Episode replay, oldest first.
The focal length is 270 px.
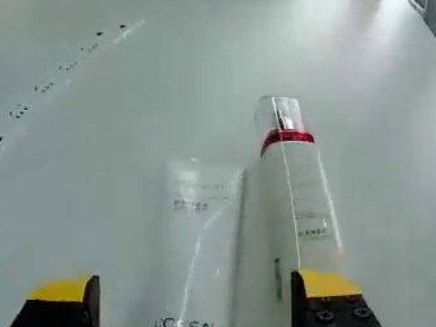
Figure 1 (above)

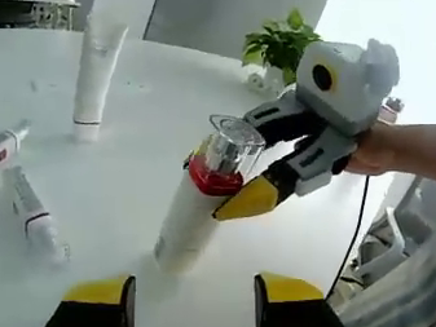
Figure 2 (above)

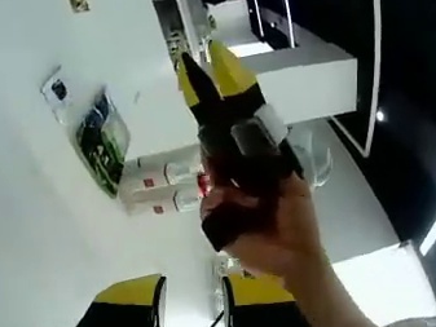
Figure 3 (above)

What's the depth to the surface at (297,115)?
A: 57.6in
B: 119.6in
B: 119.6in
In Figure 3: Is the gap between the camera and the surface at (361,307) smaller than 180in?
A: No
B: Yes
B: Yes
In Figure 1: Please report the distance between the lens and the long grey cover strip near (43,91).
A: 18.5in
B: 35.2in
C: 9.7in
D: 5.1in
C: 9.7in
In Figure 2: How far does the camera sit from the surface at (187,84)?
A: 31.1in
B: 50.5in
A: 31.1in
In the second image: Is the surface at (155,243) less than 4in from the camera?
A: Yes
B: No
B: No
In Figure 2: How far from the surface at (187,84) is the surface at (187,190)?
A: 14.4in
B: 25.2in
B: 25.2in
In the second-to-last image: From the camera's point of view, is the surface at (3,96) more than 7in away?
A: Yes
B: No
A: Yes
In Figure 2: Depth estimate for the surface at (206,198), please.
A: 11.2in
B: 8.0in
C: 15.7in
B: 8.0in
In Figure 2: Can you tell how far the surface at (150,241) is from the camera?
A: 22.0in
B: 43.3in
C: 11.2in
C: 11.2in
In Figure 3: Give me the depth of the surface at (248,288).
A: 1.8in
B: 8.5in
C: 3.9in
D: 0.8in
C: 3.9in
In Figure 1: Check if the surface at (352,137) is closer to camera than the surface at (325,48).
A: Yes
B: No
A: Yes
